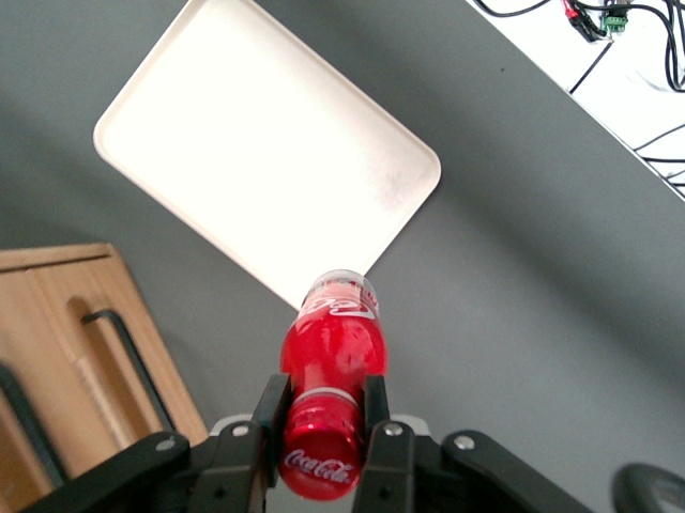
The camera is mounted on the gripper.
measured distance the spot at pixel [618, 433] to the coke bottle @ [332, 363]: 61.3 centimeters
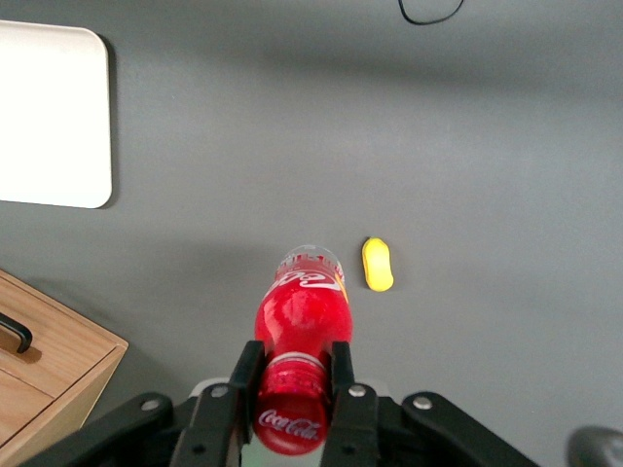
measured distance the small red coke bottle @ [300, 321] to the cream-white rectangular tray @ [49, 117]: 62.9 centimeters
